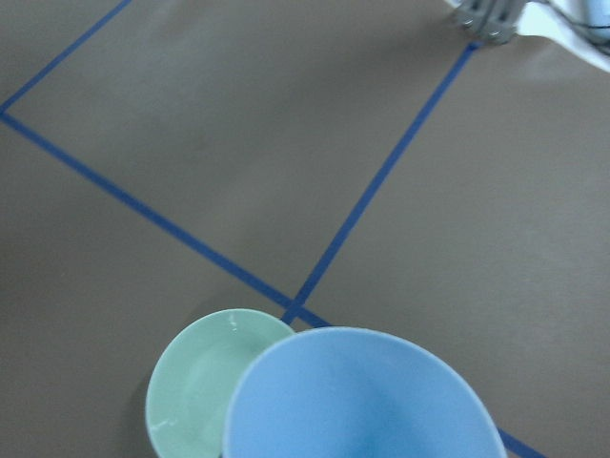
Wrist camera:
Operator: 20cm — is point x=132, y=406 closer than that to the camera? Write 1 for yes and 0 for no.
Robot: 0
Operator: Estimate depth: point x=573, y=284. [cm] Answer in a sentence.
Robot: The depth is 42.4cm.
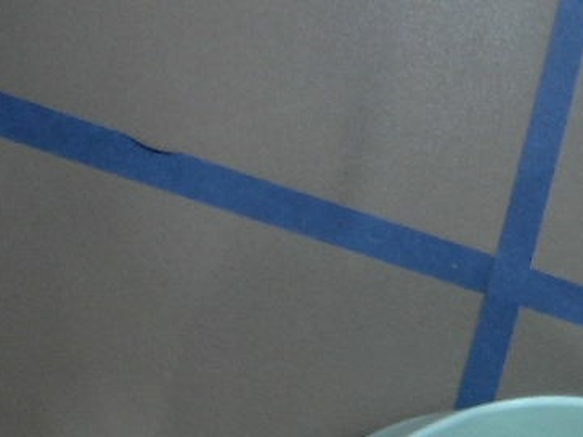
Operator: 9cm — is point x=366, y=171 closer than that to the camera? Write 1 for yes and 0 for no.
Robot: 0
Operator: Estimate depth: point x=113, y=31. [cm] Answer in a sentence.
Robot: The depth is 18.0cm.
